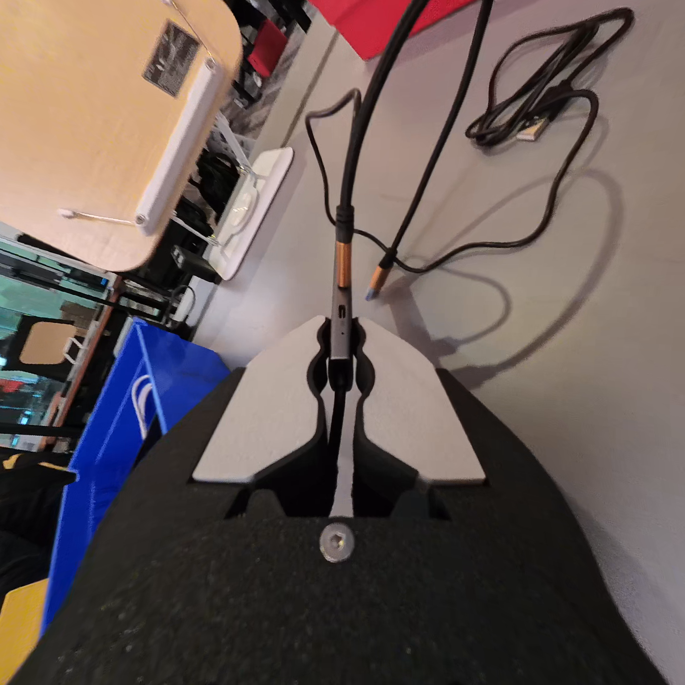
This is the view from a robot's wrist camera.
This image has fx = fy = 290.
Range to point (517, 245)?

About 159 mm

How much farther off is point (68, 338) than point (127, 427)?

About 1795 mm

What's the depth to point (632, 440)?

About 108 mm

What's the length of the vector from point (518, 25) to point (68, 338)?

About 2959 mm

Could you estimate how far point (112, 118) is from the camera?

About 331 mm

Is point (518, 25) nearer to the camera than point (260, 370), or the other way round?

Point (260, 370)

